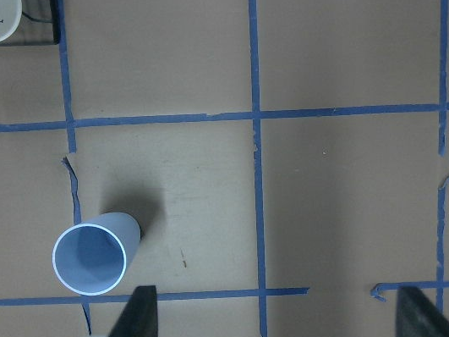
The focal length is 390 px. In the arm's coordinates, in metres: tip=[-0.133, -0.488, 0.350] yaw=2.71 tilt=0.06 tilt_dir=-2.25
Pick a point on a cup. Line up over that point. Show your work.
Cup: at (92, 256)
Where the gripper would land: (251, 182)
Error right in the image: about -0.201 m
Error up in the image: about -0.085 m
Image right, in the arm's axes = (cos(yaw), sin(yaw)) = (cos(2.71), sin(2.71)) = (-0.908, 0.418)
Image up, in the arm's axes = (-sin(yaw), cos(yaw)) = (-0.418, -0.908)
Move = error right * image right + error up * image up = -0.201 * (-0.908, 0.418) + (-0.085) * (-0.418, -0.908) = (0.218, -0.007) m
Target = tip + move = (-0.133, -0.488) + (0.218, -0.007) = (0.085, -0.495) m
Distance to move = sqrt(0.218^2 + (-0.007)^2) = 0.218 m
Lined up before the move (within 0.02 m)? 0.218 >= 0.02, so no
